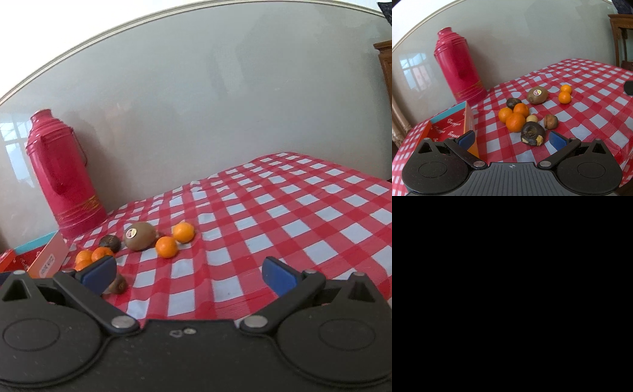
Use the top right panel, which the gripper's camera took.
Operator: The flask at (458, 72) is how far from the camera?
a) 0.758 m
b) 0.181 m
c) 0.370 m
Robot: c
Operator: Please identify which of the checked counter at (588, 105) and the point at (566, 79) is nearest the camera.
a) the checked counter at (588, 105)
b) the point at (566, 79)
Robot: a
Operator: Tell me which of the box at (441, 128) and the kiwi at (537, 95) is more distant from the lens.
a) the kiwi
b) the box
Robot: b
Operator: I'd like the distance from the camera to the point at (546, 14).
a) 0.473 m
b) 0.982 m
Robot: a
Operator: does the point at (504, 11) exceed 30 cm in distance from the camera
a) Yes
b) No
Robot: a
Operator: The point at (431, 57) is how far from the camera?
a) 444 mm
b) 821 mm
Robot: a
